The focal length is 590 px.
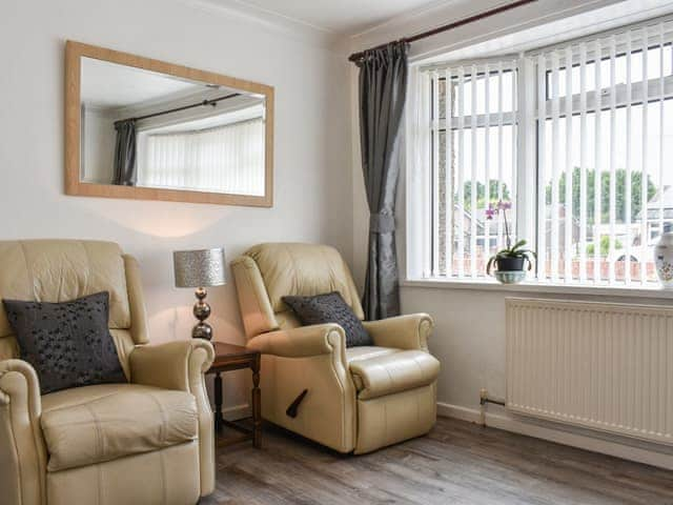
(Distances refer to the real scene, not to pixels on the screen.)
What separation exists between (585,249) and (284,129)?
200 centimetres

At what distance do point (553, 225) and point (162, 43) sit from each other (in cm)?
246

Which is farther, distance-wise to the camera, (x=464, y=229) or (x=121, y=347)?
(x=464, y=229)

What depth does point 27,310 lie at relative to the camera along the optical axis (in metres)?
2.42

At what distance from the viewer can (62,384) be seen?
236 cm

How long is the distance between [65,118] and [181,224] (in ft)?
2.68

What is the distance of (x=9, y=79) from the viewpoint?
2766 millimetres

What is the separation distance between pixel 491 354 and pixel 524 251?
63 cm

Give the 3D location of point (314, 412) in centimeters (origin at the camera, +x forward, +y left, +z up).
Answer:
(302, 11, -82)

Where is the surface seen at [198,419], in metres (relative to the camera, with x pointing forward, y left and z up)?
(2.36, 0.55, -0.67)

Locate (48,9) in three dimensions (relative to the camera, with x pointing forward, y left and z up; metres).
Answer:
(2.88, 1.41, 1.18)

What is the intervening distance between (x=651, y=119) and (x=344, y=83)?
6.78ft

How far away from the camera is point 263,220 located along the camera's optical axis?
3.78 m

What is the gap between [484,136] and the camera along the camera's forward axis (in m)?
3.72

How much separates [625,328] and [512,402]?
0.76m

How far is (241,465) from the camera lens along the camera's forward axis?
2844 millimetres

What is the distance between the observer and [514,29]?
3320 mm

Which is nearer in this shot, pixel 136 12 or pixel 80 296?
pixel 80 296

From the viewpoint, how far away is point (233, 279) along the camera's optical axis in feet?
11.8

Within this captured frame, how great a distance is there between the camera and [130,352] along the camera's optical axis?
2701 millimetres

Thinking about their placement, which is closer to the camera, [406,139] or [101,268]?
[101,268]

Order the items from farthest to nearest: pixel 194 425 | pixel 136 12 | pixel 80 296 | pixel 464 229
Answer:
pixel 464 229, pixel 136 12, pixel 80 296, pixel 194 425

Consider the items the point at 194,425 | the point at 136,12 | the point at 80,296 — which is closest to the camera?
the point at 194,425
